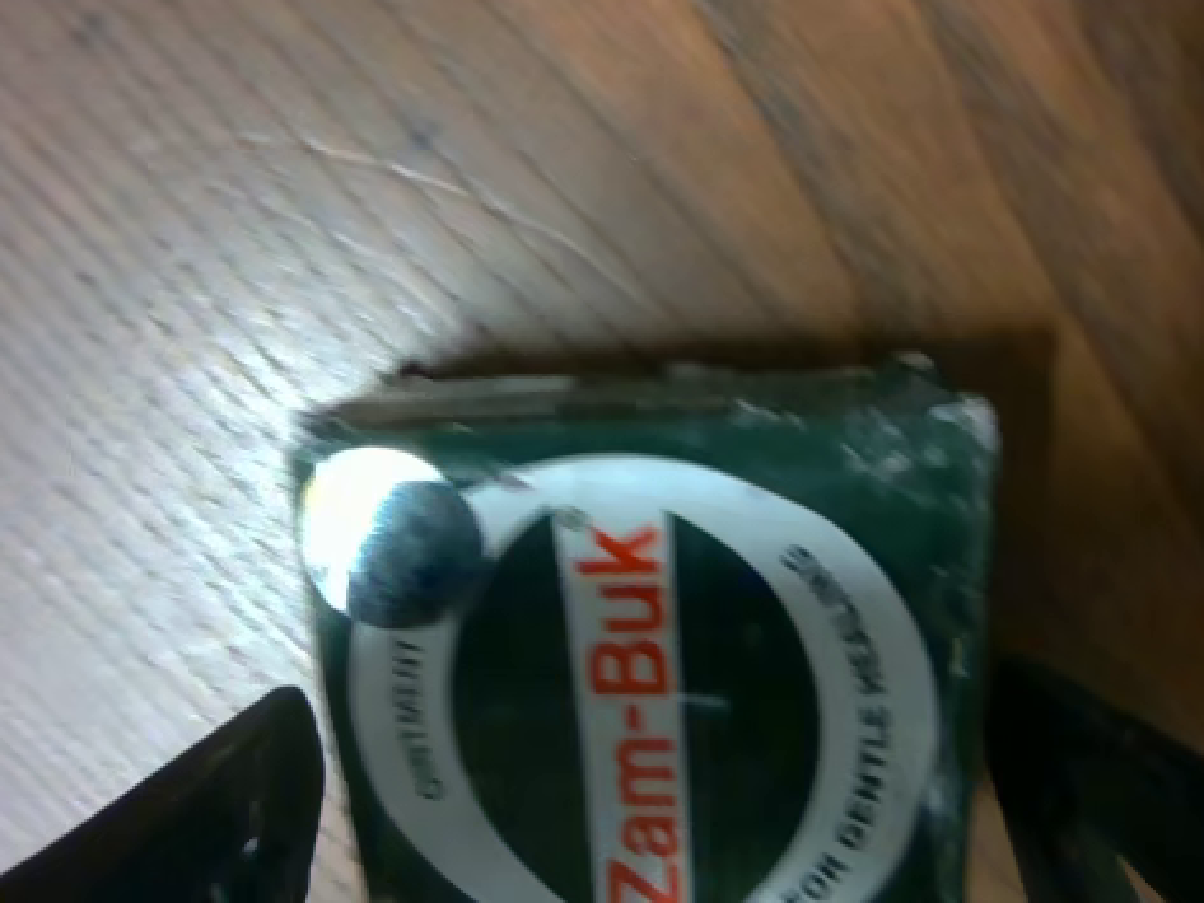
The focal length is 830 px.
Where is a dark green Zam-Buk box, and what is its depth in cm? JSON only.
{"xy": [645, 571], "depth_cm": 7.5}
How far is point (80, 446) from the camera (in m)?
0.10
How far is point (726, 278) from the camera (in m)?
0.09
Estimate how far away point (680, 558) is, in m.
0.07
